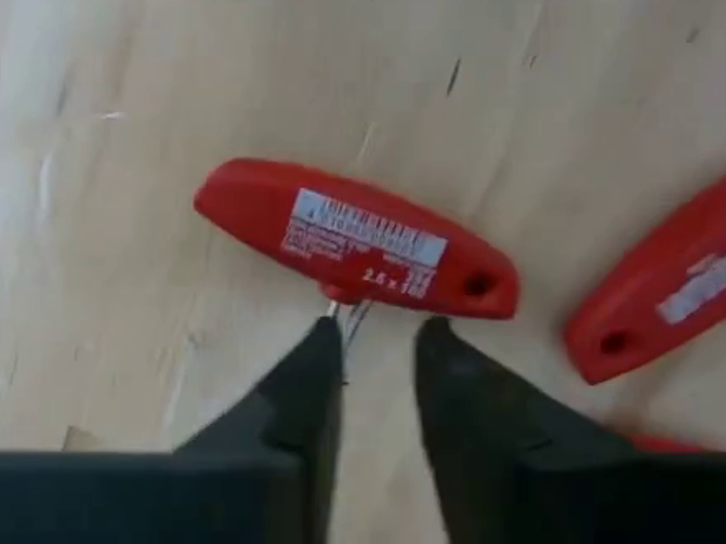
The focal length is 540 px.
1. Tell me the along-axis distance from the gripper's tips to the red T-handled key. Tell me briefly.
0.7 cm forward.
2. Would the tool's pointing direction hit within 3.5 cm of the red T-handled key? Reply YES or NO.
YES
